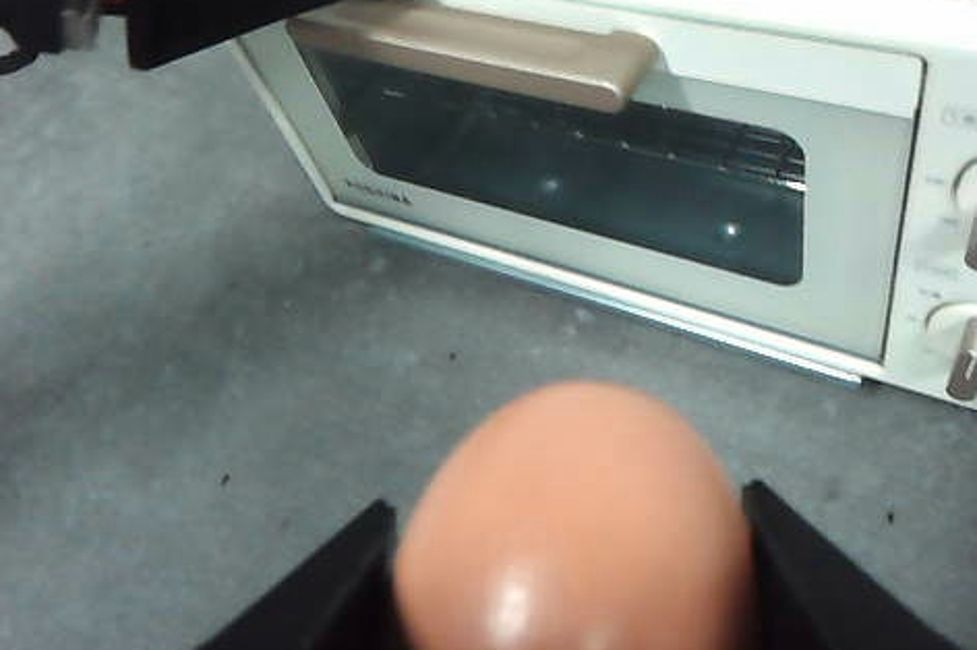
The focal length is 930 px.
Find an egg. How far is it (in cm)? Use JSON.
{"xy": [576, 559], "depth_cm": 8.8}
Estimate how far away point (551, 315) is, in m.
0.465
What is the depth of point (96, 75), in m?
0.654
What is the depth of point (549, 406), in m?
0.105
